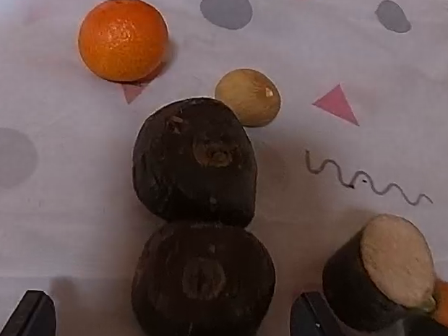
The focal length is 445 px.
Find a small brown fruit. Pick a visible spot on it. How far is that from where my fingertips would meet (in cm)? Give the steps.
Where the fingertips would meet: at (171, 293), depth ≈ 13.1 cm
Small brown fruit: at (247, 97), depth ≈ 18.3 cm
Ahead = object depth - fingertip depth = 18.3 - 13.1 = 5.2 cm
Right of the fingertips ≈ 3.2 cm
Down from the fingertips ≈ -6.9 cm
Total distance = √(ahead² + right² + down²) = √(5.2² + 3.2² + (-6.9)²) = 9.2 cm
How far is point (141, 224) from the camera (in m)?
0.154
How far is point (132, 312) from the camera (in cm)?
13.3
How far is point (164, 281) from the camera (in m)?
0.120
